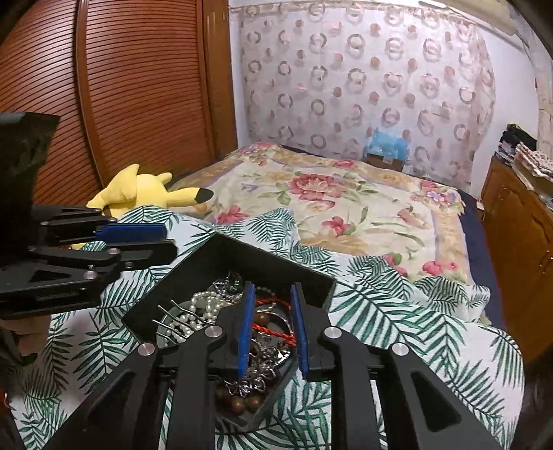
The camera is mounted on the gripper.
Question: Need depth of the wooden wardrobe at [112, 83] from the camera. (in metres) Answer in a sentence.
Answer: The wooden wardrobe at [112, 83] lies at roughly 0.6 m from the camera.

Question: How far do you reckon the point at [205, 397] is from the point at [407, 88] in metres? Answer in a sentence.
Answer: In the real scene, the point at [205, 397] and the point at [407, 88] are separated by 2.0 m, point to point.

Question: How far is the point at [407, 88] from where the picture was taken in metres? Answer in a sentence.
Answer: In this image, the depth of the point at [407, 88] is roughly 1.3 m.

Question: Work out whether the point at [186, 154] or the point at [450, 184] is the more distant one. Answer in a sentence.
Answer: Of the point at [186, 154] and the point at [450, 184], the one with the larger depth is the point at [450, 184].

